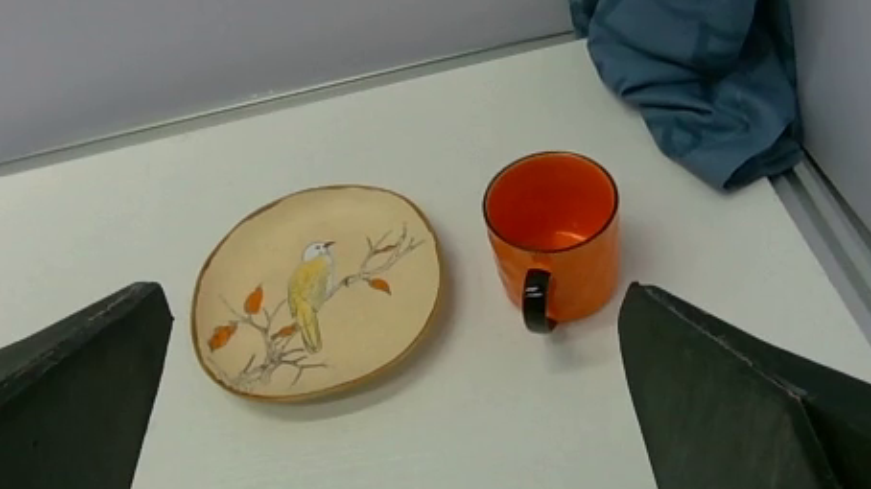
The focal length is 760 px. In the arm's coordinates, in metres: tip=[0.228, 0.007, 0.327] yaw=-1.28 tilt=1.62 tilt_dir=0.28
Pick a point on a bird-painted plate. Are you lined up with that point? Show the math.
Bird-painted plate: pixel (317, 292)
Going straight down, the gripper lands: below the image
Offset right in the image ≈ -0.136 m
Offset up in the image ≈ 0.257 m
Image right, in the arm's axes = (cos(yaw), sin(yaw)) = (cos(-1.28), sin(-1.28)) = (0.287, -0.958)
Image up, in the arm's axes = (-sin(yaw), cos(yaw)) = (0.958, 0.287)
Move = offset right × image right + offset up × image up = -0.136 × (0.287, -0.958) + 0.257 × (0.958, 0.287) = (0.207, 0.204) m
New position = tip + move = (0.228, 0.007) + (0.207, 0.204) = (0.435, 0.211) m
Distance to move = √(0.207² + 0.204²) = 0.291 m
Lined up (within 0.02 m)? 0.291 ≥ 0.02, so no
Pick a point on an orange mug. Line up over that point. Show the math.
Orange mug: pixel (553, 231)
Going straight down, the gripper lands: below the image
Offset right in the image ≈ 0.044 m
Offset up in the image ≈ 0.271 m
Image right, in the arm's axes = (cos(yaw), sin(yaw)) = (cos(-1.28), sin(-1.28)) = (0.287, -0.958)
Image up, in the arm's axes = (-sin(yaw), cos(yaw)) = (0.958, 0.287)
Move = offset right × image right + offset up × image up = 0.044 × (0.287, -0.958) + 0.271 × (0.958, 0.287) = (0.272, 0.036) m
New position = tip + move = (0.228, 0.007) + (0.272, 0.036) = (0.500, 0.043) m
Distance to move = √(0.272² + 0.036²) = 0.274 m
Already lined up (within 0.02 m)? 0.274 ≥ 0.02, so no
